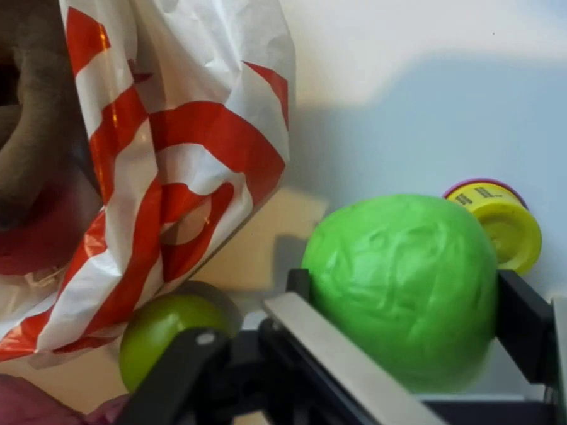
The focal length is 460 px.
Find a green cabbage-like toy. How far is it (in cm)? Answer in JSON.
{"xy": [400, 257], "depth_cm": 14.6}
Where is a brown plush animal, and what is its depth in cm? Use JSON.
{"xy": [14, 137], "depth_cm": 22.9}
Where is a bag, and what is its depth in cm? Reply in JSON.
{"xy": [184, 63], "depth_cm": 23.2}
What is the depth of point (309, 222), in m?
0.280
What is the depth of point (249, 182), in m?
0.229
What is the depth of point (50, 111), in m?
0.234
